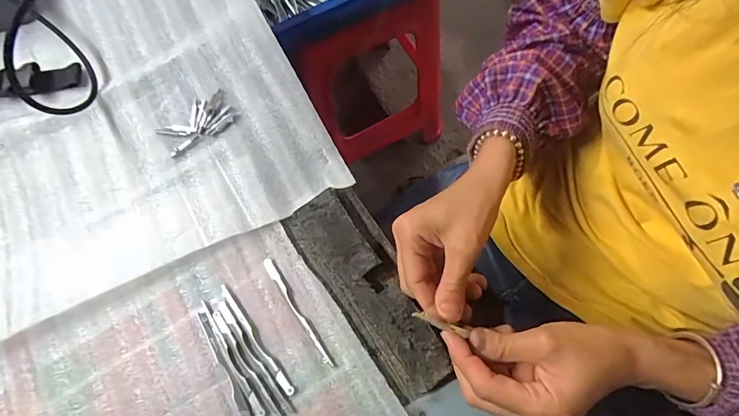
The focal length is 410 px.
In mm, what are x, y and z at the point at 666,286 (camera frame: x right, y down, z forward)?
(249, 66, 347)

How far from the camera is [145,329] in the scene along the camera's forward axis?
0.347 meters

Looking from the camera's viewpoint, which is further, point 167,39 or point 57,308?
point 167,39

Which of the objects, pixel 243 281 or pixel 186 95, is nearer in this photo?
pixel 243 281

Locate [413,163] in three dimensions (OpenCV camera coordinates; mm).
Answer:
(107, -108, 1013)

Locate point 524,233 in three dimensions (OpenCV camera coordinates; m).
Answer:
(0.163, 0.027, 0.436)

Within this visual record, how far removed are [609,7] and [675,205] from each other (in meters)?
0.153

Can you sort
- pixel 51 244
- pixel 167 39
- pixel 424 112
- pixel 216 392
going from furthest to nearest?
pixel 424 112 > pixel 167 39 > pixel 51 244 > pixel 216 392

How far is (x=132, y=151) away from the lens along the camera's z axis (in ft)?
1.302

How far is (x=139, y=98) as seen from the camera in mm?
413

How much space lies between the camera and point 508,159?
309mm

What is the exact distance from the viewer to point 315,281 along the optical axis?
349 millimetres

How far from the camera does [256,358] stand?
33.3 cm

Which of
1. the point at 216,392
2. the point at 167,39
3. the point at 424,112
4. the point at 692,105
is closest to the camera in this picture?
the point at 692,105

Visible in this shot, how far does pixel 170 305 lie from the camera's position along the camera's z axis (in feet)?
1.155

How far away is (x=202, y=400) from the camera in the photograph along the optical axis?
1.079 feet

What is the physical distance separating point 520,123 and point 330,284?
20.4 cm

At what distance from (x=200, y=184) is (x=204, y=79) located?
111 mm

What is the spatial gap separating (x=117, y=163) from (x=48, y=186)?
0.208 feet

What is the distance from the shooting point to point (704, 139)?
24.6 centimetres

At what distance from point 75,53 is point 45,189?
0.136m

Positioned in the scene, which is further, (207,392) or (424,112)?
(424,112)

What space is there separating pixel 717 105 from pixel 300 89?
31.8cm
